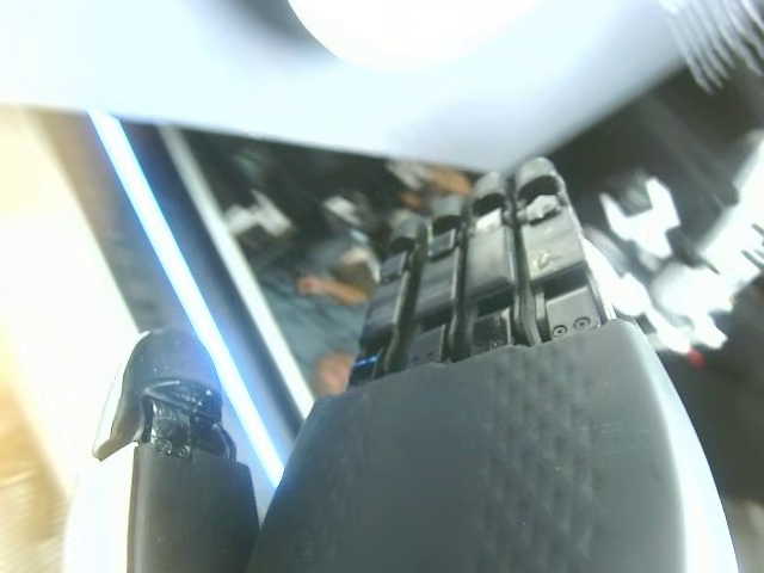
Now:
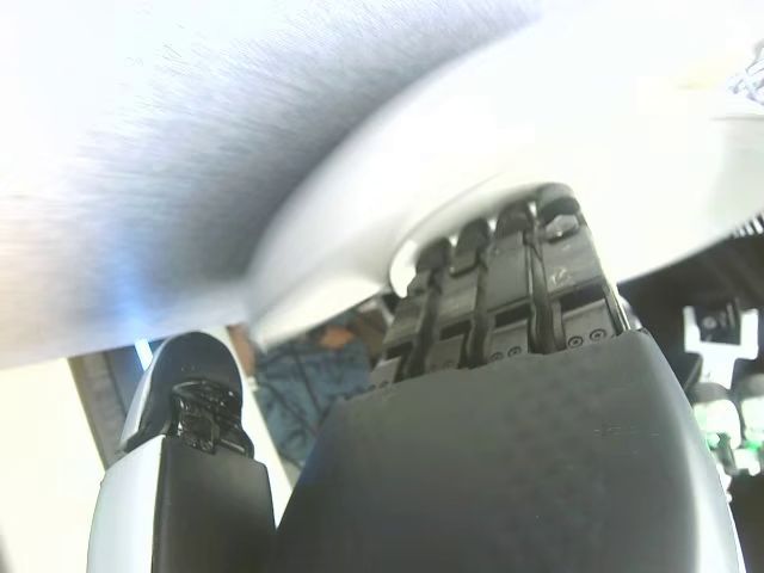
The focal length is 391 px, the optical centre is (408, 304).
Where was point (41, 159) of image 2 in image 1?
out of view
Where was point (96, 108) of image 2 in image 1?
out of view
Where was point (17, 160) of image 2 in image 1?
out of view
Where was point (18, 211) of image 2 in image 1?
out of view
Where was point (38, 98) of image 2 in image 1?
out of view
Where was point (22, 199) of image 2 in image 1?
out of view
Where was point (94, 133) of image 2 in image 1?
out of view
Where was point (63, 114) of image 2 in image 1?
out of view
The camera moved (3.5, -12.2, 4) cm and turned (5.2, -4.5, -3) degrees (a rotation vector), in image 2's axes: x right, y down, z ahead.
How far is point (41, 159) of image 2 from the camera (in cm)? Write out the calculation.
In image 1: out of view, so can't triangulate
Depth: about 9.1 cm
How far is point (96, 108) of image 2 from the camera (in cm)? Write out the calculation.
In image 1: out of view, so can't triangulate
Depth: about 8.6 cm
